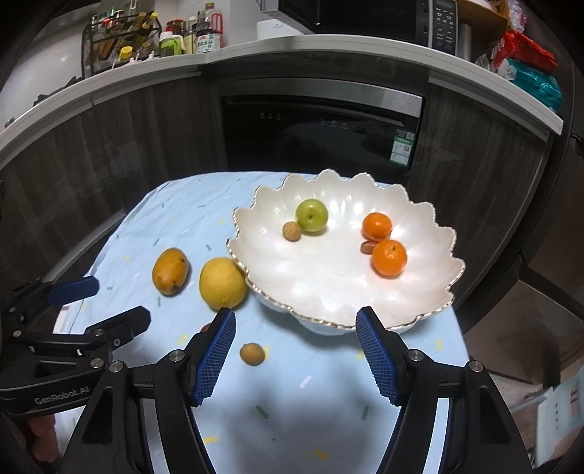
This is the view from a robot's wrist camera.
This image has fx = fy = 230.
| sensor-to-surface at (226, 256) distance | 307 millimeters. |
| the surface at (350, 406) depth | 167 millimeters. |
| the surface at (275, 174) depth | 481 millimeters. |
| the surface at (286, 428) depth value | 152 millimeters. |
| the surface at (286, 428) to the surface at (125, 305) dist | 247 millimeters. |
